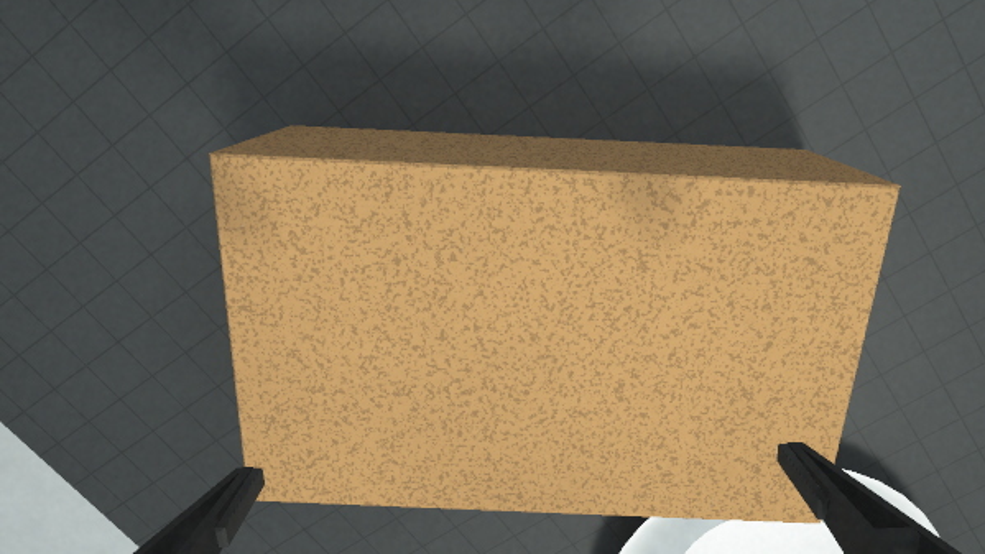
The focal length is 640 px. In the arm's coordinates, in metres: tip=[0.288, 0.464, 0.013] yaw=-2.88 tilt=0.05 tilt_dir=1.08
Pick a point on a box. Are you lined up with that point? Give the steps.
Box: at (541, 318)
Spot straight below the gripper: (524, 327)
Gap right in the picture ≈ 0.005 m
Gap up in the picture ≈ 0.003 m
Picture right, in the arm's axes = (cos(yaw), sin(yaw)) = (cos(-2.88), sin(-2.88)) = (-0.966, -0.259)
Picture up, in the arm's axes = (-sin(yaw), cos(yaw)) = (0.259, -0.966)
Move = gap right × picture right + gap up × picture up = 0.005 × (-0.966, -0.259) + 0.003 × (0.259, -0.966) = (-0.004, -0.004) m
New position = tip + move = (0.288, 0.464) + (-0.004, -0.004) = (0.284, 0.460) m
Distance to move = √((-0.004)² + (-0.004)²) = 0.006 m
Lined up (within 0.02 m)? 0.006 < 0.02, so yes
